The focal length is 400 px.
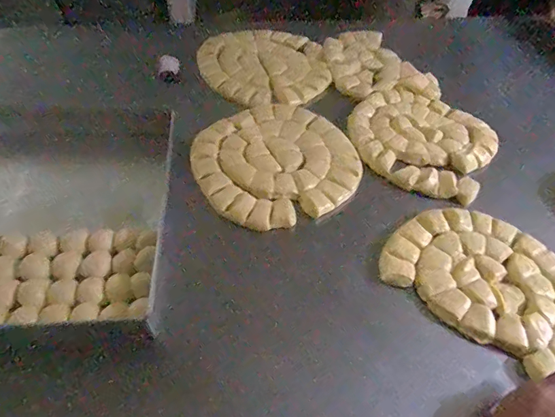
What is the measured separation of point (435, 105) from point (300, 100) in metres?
0.28

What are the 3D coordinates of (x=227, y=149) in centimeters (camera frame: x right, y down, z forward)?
(-9.2, -10.9, 73.6)

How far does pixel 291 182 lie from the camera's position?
0.71 metres

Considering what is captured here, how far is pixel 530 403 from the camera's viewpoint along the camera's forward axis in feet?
1.49

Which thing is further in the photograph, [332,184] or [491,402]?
[332,184]

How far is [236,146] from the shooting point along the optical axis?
0.74 metres

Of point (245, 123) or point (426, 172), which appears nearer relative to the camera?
point (426, 172)

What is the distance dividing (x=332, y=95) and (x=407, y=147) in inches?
8.71

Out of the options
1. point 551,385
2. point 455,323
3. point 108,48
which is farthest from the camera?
point 108,48

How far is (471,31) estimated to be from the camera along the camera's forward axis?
984mm

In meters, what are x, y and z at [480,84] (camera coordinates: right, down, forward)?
(0.513, -0.314, 1.007)

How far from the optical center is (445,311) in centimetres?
56.2

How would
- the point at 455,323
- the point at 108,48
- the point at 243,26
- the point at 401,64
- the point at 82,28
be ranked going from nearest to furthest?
the point at 455,323 → the point at 82,28 → the point at 108,48 → the point at 401,64 → the point at 243,26

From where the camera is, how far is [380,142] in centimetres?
76.0

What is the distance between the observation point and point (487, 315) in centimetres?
55.0

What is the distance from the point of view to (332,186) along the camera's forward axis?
0.70 m

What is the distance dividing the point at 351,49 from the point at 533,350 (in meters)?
0.73

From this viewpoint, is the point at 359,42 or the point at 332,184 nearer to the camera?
the point at 332,184

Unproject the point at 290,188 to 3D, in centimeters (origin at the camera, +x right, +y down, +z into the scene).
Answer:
(2.2, -3.5, 69.9)

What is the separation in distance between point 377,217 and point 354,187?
0.220 ft

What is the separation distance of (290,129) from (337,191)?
0.18m

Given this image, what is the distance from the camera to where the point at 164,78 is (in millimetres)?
887

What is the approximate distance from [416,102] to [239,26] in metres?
0.47
